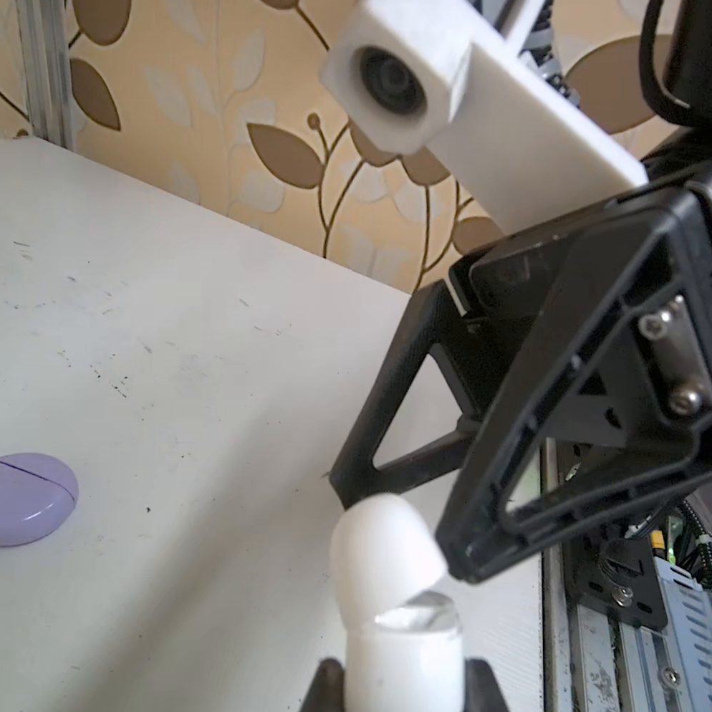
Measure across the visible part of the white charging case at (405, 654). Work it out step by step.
Real size ≈ 2.0 cm
Endpoints: (343, 660), (463, 649)
Size in pixels = √((463 − 343)² + (660 − 649)²) = 121 px
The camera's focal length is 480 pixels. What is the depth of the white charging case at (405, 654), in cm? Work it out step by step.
Depth = focal length × real size / size in pixels = 480 × 2.0 / 121 = 7.9 cm
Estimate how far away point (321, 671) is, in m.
0.09
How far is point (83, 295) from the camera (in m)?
0.41
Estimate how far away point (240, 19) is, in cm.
56.6
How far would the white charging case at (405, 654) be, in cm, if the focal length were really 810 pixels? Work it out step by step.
Depth = focal length × real size / size in pixels = 810 × 2.0 / 121 = 13.4 cm
